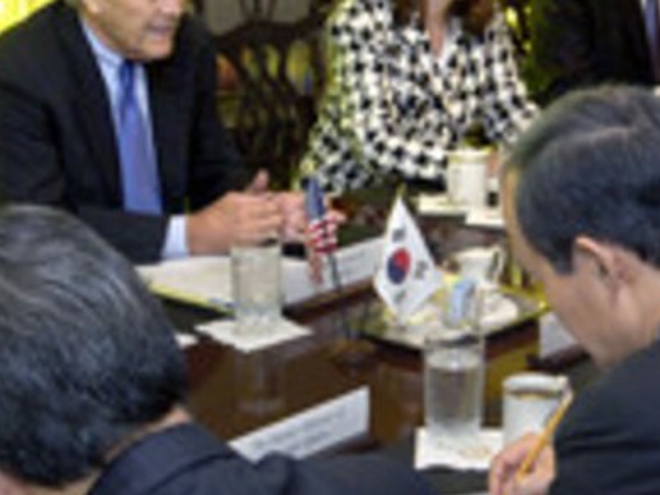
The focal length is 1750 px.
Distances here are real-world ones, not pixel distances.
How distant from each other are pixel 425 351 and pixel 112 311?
3.38 ft

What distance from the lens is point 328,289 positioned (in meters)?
2.75

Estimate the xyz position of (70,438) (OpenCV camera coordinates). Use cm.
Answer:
(-19, 14, 127)

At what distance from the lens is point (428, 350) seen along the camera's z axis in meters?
2.16

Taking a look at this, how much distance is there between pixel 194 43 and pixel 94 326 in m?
2.18

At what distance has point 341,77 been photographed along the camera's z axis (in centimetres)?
374

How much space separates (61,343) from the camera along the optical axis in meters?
1.27

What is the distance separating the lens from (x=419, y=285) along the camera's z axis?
2517mm

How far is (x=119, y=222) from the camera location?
2940 millimetres

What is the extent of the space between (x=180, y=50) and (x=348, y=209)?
474mm

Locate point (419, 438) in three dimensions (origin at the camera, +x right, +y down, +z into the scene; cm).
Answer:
(11, 24, 217)

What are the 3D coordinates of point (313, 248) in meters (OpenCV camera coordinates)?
(-0.03, 0.00, 2.72)

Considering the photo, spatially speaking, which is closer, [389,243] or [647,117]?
[647,117]

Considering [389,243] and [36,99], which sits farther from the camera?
[36,99]

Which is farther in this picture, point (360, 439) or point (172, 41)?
point (172, 41)

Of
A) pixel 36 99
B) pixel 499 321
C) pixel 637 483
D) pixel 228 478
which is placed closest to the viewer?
pixel 228 478

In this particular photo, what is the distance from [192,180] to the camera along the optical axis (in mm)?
3492

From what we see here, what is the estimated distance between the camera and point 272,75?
4.17m

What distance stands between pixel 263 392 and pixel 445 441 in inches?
11.2

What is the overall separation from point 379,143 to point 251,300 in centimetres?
118

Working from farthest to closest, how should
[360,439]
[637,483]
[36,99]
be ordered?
[36,99] > [360,439] > [637,483]

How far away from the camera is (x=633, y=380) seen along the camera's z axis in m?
1.50

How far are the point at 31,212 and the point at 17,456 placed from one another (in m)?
0.22
